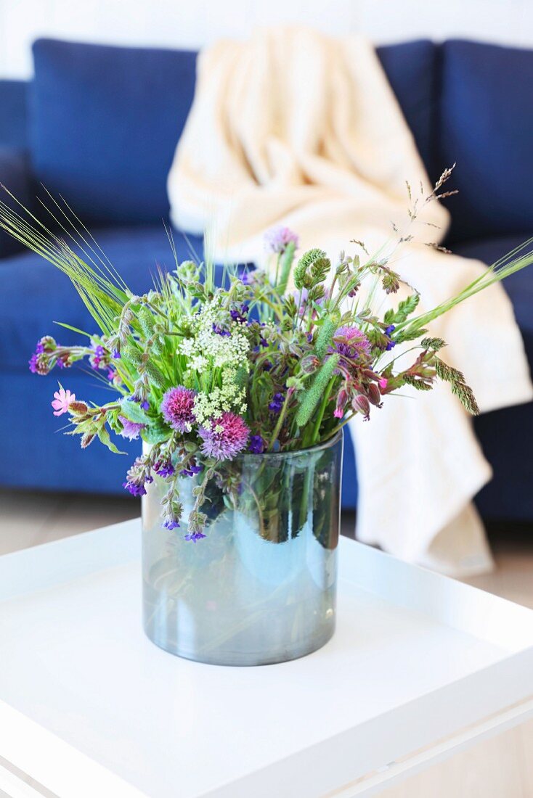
(1) how wide is the white flower cluster at (214,343), more than 0.029 metres? Reply YES or NO.
Solution: YES
(2) 0.03 metres wide hole, the purple flower at (224,437) pass or not
Reply YES or NO.
Solution: NO
(3) Range to the white flower cluster at (214,343), in m? No need to be exact.
Solution: 1.4 metres
